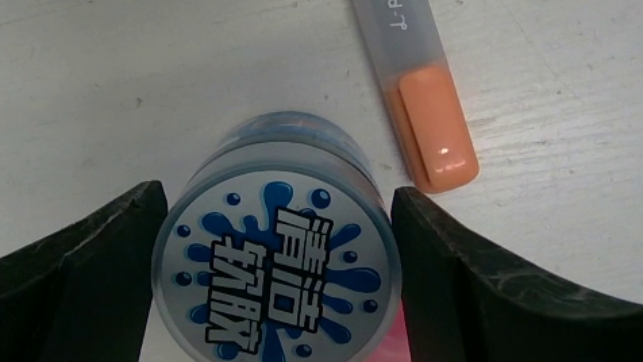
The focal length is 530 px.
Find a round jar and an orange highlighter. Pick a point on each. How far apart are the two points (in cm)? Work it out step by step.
Round jar: pixel (277, 269), depth ≈ 13.6 cm
Orange highlighter: pixel (396, 26), depth ≈ 17.6 cm
Difference across the image ≈ 8.0 cm
Depth difference = 17.6 - 13.6 = 4.0 cm
Distance = √(difference across the image² + depth difference²) = √(8.0² + 4.0²) = 8.9 cm
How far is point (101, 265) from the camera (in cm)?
10.1
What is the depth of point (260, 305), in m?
0.138
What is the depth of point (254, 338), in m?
0.140
